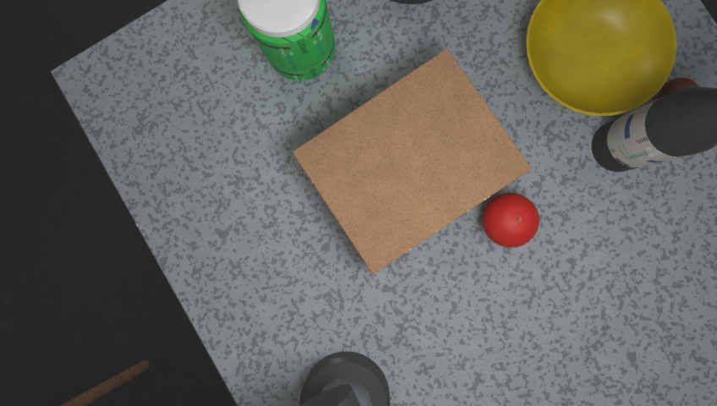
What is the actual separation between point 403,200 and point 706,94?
0.274m

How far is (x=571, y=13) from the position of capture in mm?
571

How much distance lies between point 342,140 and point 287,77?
130 millimetres

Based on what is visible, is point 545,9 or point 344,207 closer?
point 344,207

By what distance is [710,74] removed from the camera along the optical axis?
0.570 m

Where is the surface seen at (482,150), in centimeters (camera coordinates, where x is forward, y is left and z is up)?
(50.2, -12.8, 5.4)

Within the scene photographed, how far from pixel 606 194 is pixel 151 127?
1.805 ft

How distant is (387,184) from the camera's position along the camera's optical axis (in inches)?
19.83

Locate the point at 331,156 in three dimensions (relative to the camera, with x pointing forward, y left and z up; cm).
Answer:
(50.8, 2.8, 4.8)

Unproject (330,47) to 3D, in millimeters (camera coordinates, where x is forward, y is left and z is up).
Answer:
(550, 32, 176)

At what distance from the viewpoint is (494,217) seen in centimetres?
52.3

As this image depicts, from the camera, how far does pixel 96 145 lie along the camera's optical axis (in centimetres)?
59.7

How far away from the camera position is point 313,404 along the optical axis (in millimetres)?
430

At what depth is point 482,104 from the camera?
50.4 cm

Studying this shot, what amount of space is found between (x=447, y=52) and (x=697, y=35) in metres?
0.316

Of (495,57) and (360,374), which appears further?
(495,57)

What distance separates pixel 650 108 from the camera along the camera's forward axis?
45.3cm

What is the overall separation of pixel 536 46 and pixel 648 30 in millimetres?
126

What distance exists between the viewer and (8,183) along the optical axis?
1.438m

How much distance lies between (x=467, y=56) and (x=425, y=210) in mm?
211
